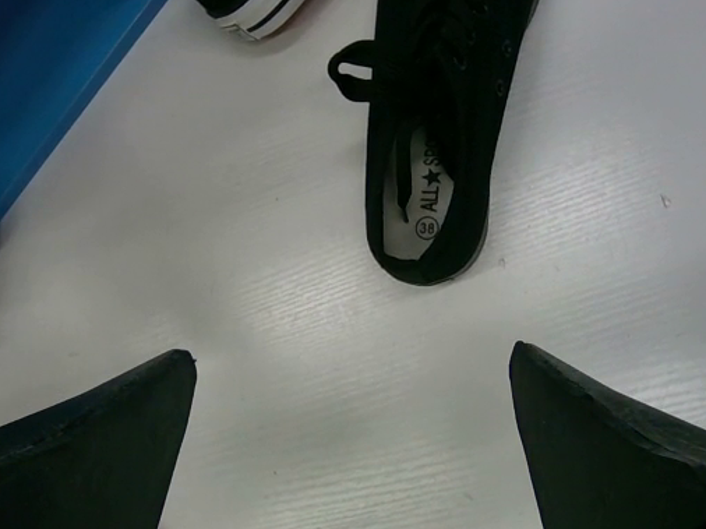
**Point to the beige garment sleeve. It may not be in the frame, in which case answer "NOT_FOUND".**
NOT_FOUND

**What's the depth of the blue side panel in this frame? Give it in cm. No need to be exact. It may not be in the frame, in which case answer "NOT_FOUND".**
39 cm

